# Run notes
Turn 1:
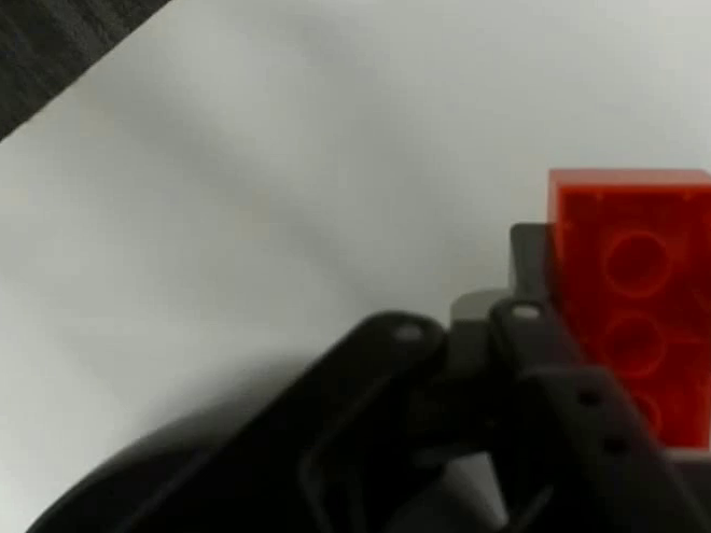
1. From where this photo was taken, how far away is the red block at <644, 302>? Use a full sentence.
The camera is separated from the red block at <644, 302> by 147 millimeters.
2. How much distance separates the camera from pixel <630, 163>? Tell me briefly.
In camera coordinates, pixel <630, 163> has a depth of 257 millimeters.
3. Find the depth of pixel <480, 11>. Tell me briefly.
Pixel <480, 11> lies at roughly 250 millimeters from the camera.
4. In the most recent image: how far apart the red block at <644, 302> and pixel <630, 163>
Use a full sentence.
From the red block at <644, 302> to pixel <630, 163> it is 124 millimeters.
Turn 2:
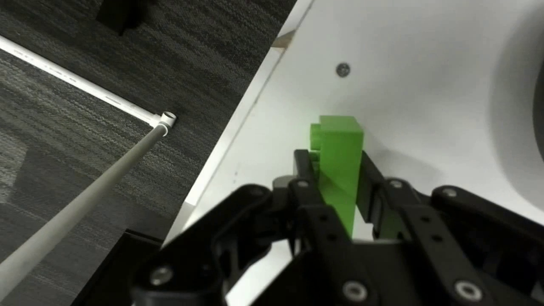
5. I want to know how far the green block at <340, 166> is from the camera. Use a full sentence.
From the lens, the green block at <340, 166> is about 147 millimeters away.
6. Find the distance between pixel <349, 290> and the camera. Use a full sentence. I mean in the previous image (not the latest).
From where the picture was taken, pixel <349, 290> is about 283 millimeters away.
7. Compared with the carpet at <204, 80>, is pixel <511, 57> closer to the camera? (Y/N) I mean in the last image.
Y.
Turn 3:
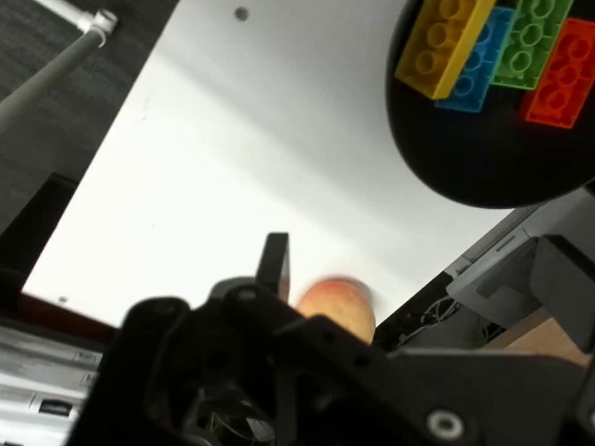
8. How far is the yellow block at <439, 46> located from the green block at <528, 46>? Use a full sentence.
The straight-line distance between the yellow block at <439, 46> and the green block at <528, 46> is 62 millimeters.
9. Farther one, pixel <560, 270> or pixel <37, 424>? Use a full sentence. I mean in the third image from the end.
Comparing pixel <560, 270> with pixel <37, 424>, the object at greater depth is pixel <37, 424>.
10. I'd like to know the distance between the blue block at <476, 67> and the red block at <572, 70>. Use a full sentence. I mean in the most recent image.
The estimated distance from the red block at <572, 70> to the blue block at <476, 67> is 60 millimeters.
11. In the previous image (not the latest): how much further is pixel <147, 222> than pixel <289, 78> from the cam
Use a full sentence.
The front-to-back separation from pixel <289, 78> back to pixel <147, 222> is 870 millimeters.
